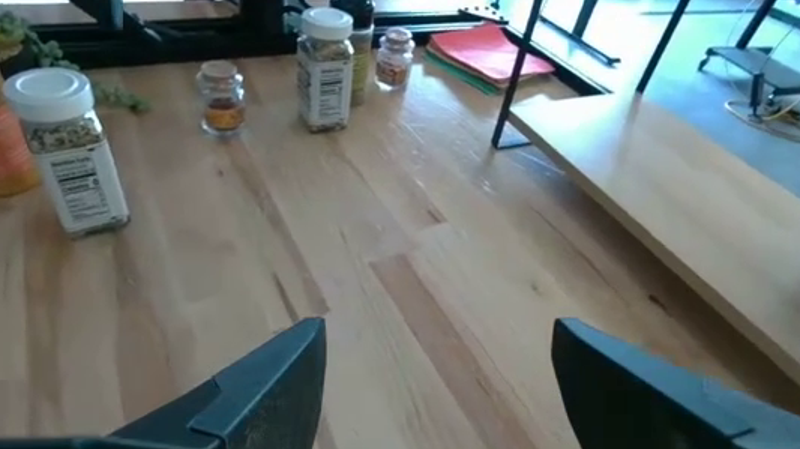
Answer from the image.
<question>Relative to the white-topped spice jar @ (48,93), is the camera's pointing error a leftward one?</question>
<answer>No.</answer>
<question>A person stands in front of the camera, facing it. Which of their hands, right or left, is nearer to the white-topped spice jar?</question>
<answer>Right.</answer>
